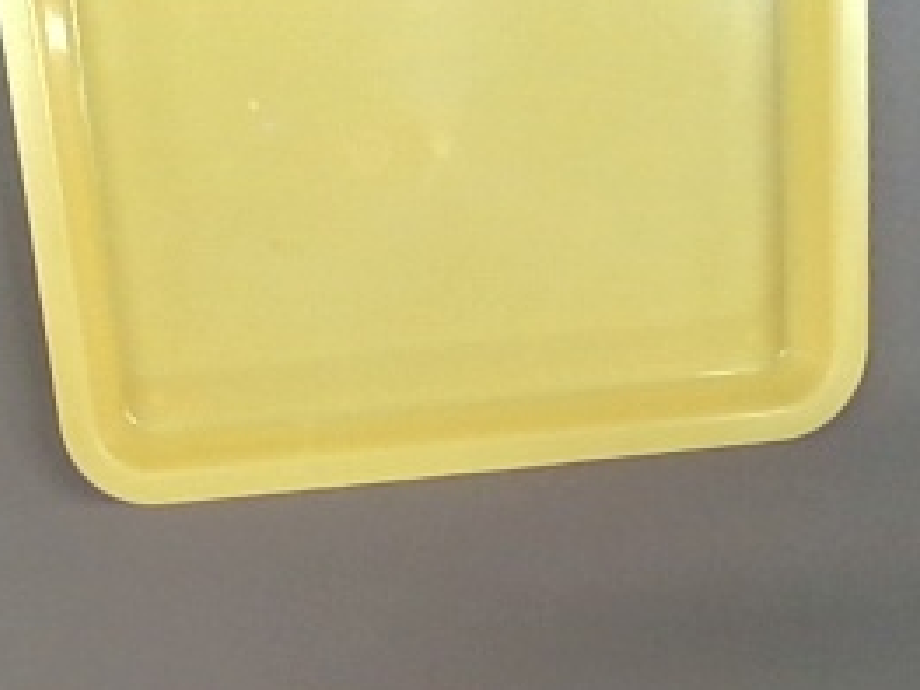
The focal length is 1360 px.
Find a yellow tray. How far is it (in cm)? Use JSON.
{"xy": [446, 99], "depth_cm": 55.2}
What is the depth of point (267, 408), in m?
0.580
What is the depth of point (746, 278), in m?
0.577
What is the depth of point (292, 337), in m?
0.573
